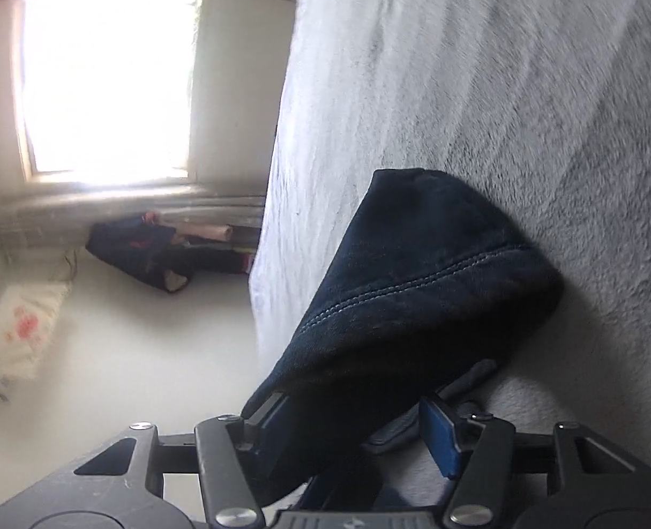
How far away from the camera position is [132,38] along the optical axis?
2029 mm

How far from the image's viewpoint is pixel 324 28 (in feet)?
2.477

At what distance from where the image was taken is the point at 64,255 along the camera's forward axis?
2.616 metres

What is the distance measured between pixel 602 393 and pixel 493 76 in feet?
0.665

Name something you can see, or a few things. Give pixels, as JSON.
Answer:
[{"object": "jeans", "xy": [429, 273]}]

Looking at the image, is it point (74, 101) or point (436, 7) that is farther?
point (74, 101)

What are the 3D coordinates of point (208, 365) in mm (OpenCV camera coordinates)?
(-712, 596, 2285)

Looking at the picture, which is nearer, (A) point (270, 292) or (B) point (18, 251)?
(A) point (270, 292)

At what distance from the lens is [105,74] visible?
2.128m

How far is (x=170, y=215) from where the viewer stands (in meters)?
2.520

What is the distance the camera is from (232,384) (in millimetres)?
2231

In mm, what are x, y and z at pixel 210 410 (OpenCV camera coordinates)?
(-660, 806, 2074)

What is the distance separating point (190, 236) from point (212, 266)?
272mm

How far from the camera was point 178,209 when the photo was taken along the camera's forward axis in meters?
2.528

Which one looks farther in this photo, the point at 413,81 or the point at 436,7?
the point at 413,81

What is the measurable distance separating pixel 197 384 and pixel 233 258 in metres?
0.920

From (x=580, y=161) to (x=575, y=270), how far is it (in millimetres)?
54

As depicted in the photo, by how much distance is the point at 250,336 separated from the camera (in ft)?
8.226
